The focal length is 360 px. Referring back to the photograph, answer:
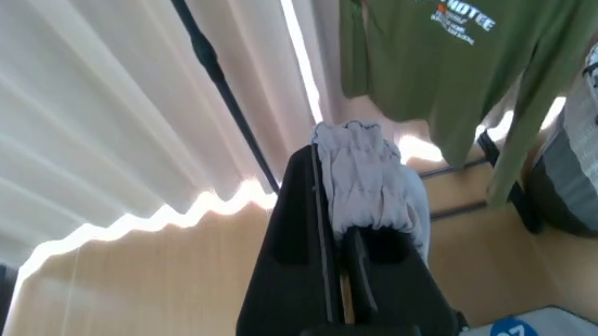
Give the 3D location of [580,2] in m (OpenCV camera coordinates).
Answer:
(0.357, -0.210, 0.451)

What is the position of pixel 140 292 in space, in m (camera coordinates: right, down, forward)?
(-0.611, 0.477, 1.347)

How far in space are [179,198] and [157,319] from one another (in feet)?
1.466

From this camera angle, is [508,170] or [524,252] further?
[524,252]

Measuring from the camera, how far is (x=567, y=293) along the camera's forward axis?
997mm

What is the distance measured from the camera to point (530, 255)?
106.3 cm

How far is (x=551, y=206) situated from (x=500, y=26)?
727 millimetres

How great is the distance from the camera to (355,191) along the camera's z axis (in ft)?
0.327

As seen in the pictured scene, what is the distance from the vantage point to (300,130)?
3.738 feet

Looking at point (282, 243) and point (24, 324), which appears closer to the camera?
point (282, 243)

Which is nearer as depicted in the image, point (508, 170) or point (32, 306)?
point (508, 170)

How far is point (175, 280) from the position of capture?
1340 mm

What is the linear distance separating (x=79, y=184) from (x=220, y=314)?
0.657 m

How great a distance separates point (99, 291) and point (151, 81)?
0.986 meters

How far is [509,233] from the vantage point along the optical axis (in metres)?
1.105

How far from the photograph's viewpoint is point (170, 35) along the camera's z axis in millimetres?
795

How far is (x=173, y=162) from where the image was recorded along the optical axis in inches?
48.00

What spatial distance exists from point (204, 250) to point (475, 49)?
1.149 meters

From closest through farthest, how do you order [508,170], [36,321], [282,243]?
[282,243], [508,170], [36,321]

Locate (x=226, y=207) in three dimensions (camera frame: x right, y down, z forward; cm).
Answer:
(-29.8, 15.9, 143.4)

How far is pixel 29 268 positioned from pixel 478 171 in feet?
6.063

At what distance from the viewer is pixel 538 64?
0.547 m

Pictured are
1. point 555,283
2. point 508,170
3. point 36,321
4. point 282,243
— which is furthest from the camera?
point 36,321
